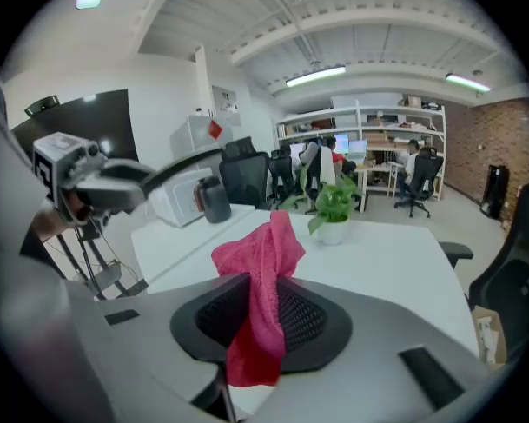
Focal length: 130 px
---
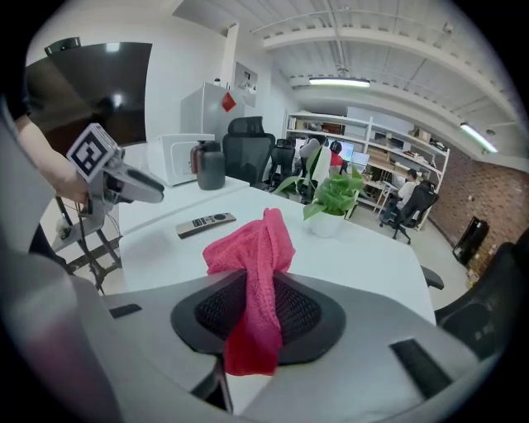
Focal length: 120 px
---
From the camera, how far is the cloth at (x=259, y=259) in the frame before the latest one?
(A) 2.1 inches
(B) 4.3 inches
B
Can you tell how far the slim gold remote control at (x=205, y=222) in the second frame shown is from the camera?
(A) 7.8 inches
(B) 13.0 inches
B
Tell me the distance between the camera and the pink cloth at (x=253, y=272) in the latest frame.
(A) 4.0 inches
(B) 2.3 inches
A
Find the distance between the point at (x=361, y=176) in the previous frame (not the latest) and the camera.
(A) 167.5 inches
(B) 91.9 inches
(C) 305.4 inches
B
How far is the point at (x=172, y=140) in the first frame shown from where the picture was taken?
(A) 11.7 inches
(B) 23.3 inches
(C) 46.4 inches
C
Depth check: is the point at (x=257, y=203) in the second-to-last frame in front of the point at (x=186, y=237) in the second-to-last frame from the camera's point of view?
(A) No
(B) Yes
A
